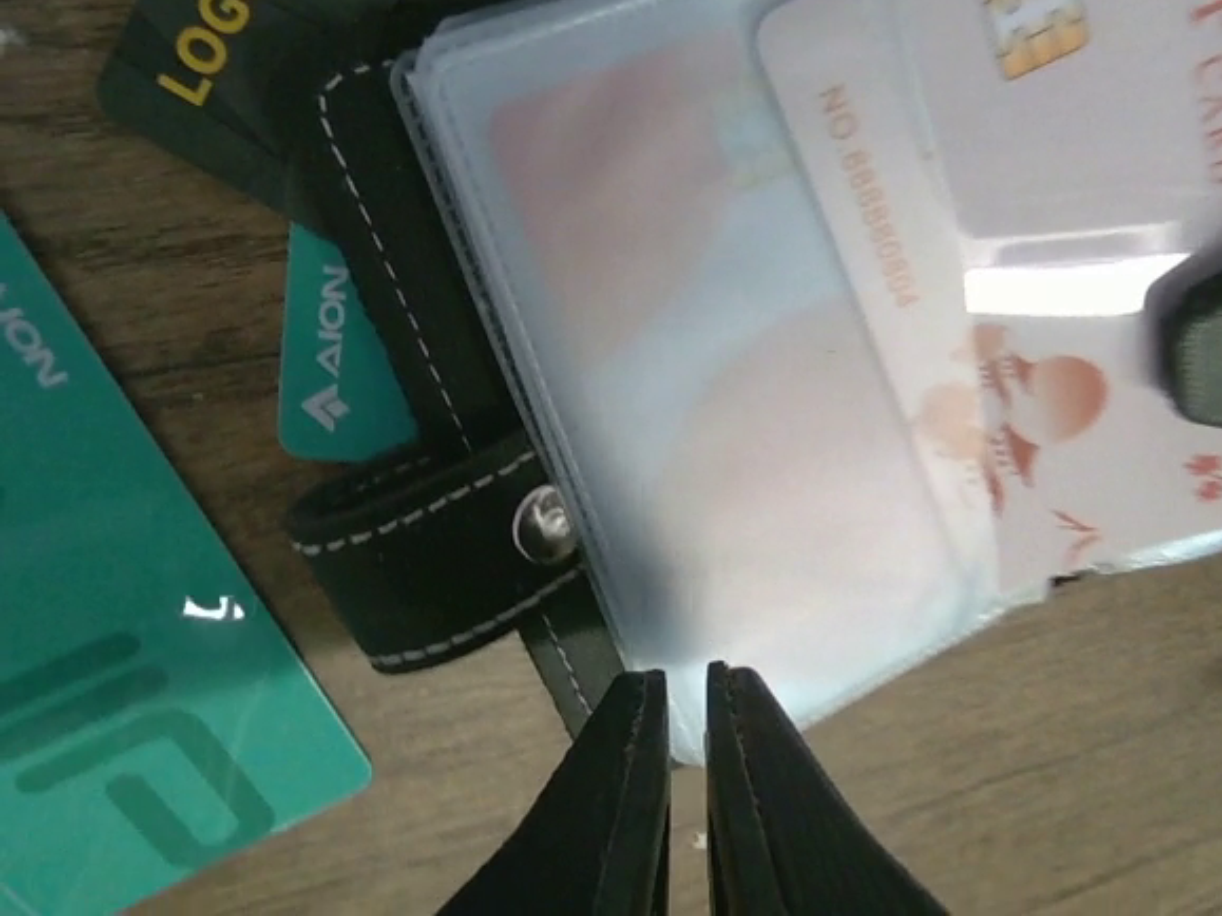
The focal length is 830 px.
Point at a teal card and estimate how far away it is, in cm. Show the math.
Location: (345, 410)
Opposite edges: (347, 266), (347, 461)
Size in pixels = 461 - 266 = 195 px
Real size ≈ 2.2 cm
Depth = focal length × real size / size in pixels = 830 × 2.2 / 195 = 9.4 cm
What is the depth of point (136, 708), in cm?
9.7
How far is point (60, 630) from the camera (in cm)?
9.1
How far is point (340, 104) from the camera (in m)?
0.080
